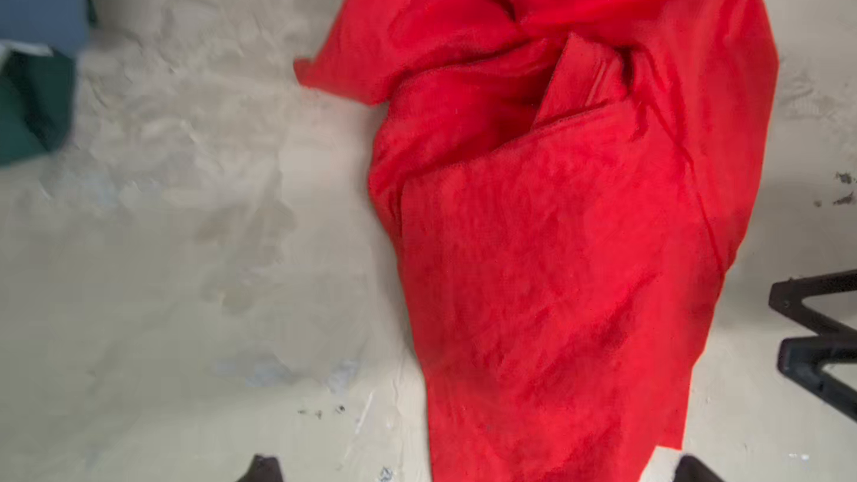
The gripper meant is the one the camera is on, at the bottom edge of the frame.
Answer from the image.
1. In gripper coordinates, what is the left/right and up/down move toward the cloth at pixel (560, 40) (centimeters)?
Right 5.0 cm and up 8.6 cm.
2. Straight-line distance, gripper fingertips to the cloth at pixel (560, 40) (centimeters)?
About 21.3 cm.
